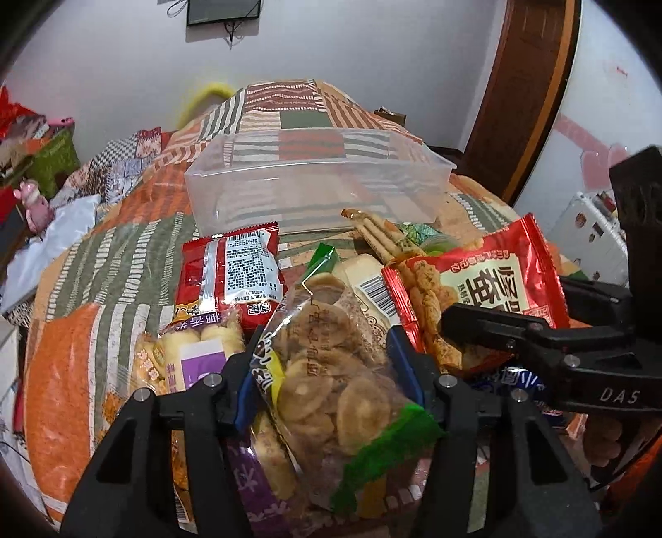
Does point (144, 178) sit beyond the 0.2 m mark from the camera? Yep
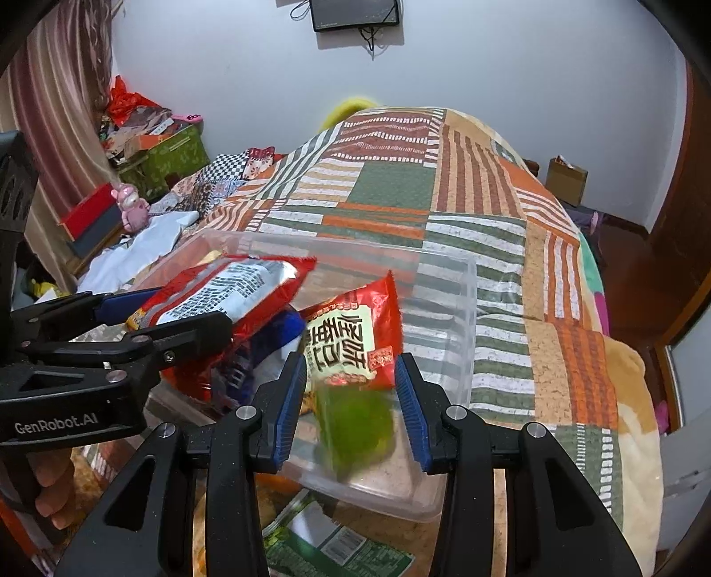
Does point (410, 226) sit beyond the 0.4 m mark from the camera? Nope
